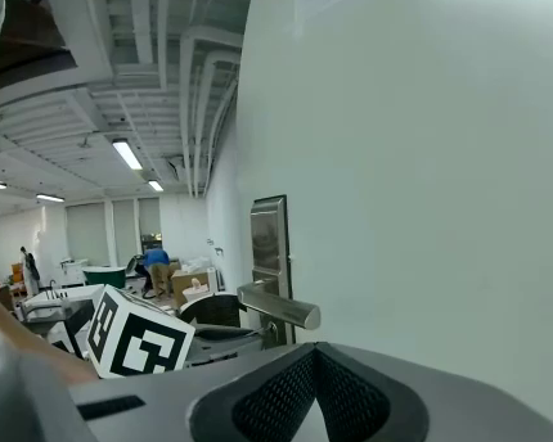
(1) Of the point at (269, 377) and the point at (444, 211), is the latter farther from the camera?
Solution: yes
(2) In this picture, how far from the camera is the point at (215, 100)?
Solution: roughly 186.8 cm
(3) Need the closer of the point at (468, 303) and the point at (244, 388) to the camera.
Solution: the point at (244, 388)
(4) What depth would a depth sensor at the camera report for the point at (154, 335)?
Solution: roughly 13.1 cm
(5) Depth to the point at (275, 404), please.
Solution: roughly 6.1 cm
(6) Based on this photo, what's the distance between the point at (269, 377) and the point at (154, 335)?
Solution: roughly 11.9 cm
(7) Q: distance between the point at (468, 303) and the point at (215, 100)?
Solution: roughly 232.9 cm
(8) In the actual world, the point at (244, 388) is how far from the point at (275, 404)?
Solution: roughly 2.0 cm
